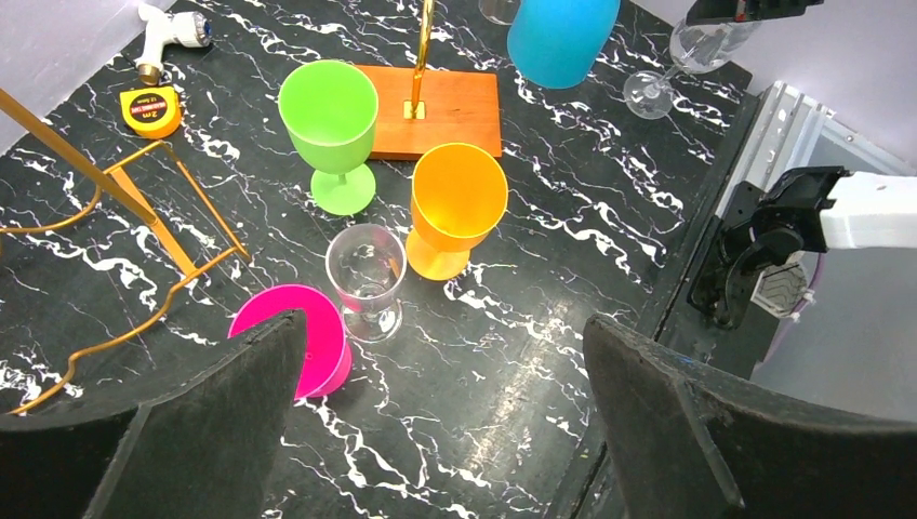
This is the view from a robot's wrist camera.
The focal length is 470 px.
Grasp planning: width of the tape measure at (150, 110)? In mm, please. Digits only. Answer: 59
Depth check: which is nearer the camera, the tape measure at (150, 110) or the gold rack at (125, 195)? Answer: gold rack
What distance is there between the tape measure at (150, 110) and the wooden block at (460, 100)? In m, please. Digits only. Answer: 0.358
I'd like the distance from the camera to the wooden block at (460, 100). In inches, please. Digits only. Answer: 23.0
